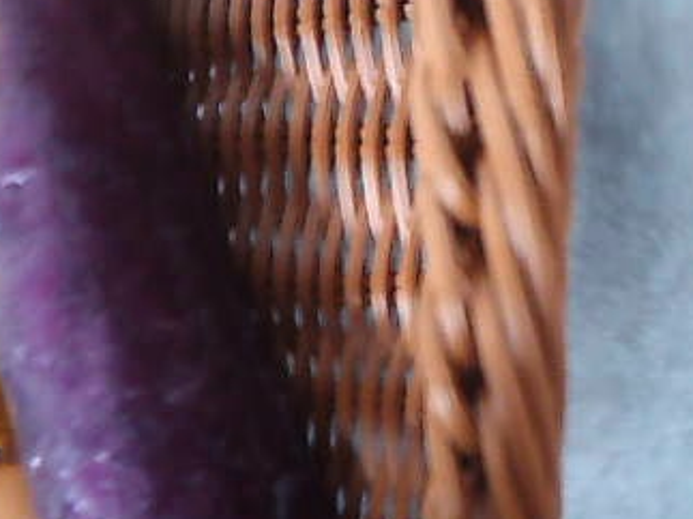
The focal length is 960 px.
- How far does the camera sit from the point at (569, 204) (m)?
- The depth of the point at (569, 204) is 0.09 metres.
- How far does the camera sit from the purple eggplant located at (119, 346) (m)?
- The depth of the purple eggplant located at (119, 346) is 0.15 metres.
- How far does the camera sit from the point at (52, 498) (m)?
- The depth of the point at (52, 498) is 0.15 metres.
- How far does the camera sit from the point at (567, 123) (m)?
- The depth of the point at (567, 123) is 0.09 metres.
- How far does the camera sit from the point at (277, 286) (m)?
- The depth of the point at (277, 286) is 0.17 metres.
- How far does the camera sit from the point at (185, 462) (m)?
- The depth of the point at (185, 462) is 0.15 metres.
